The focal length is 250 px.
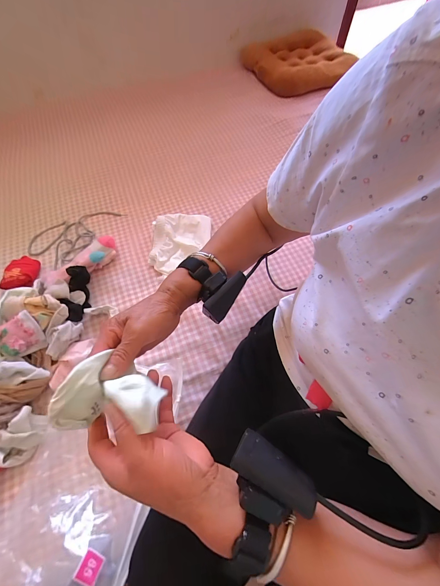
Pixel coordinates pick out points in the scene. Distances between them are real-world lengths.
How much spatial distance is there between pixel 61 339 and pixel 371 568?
55.1 centimetres

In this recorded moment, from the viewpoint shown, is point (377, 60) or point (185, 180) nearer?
point (377, 60)

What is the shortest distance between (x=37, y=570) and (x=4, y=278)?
22.02 inches

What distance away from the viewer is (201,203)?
29.88 inches

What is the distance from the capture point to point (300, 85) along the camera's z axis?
93.0cm

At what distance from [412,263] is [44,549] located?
638 mm

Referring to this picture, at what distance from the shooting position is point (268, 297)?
0.614 meters

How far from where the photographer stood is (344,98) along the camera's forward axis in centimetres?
18.3

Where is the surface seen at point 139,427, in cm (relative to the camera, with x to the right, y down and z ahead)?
(-6.6, 11.1, 20.6)

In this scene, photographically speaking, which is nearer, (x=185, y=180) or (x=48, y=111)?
(x=185, y=180)

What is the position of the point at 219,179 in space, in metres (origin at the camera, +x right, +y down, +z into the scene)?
(-0.003, -0.366, 0.807)

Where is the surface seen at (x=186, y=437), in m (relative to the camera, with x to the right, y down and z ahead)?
(-0.035, 0.152, 0.264)

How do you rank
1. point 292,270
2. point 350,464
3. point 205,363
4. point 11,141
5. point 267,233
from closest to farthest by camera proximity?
point 350,464 < point 267,233 < point 205,363 < point 292,270 < point 11,141

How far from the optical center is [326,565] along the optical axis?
0.190m

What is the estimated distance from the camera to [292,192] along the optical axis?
10.36 inches

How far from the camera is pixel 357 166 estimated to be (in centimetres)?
17.8

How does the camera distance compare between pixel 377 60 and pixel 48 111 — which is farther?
pixel 48 111

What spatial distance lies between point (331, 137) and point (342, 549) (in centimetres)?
32.1

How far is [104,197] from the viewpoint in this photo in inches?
30.65

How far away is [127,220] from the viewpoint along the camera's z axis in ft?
2.419

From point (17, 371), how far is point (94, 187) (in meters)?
0.577

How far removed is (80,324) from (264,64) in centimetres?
113.3

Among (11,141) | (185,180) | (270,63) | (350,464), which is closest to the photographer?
(350,464)
